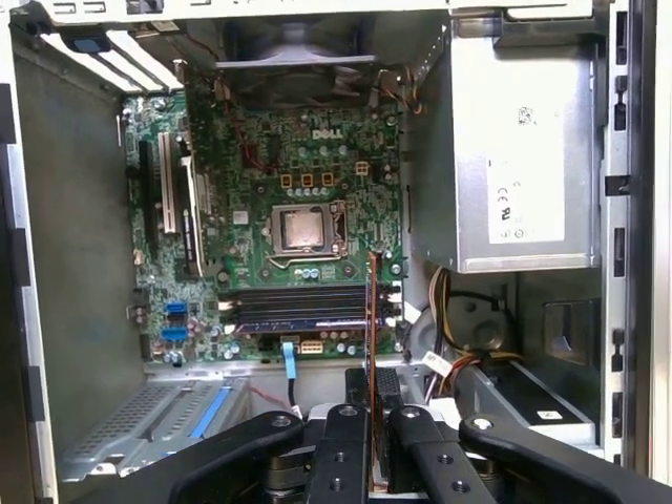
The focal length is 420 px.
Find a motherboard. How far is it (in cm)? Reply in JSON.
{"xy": [265, 209], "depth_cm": 37.6}
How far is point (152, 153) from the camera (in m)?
0.369
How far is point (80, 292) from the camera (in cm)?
30.3
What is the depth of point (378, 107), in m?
0.366
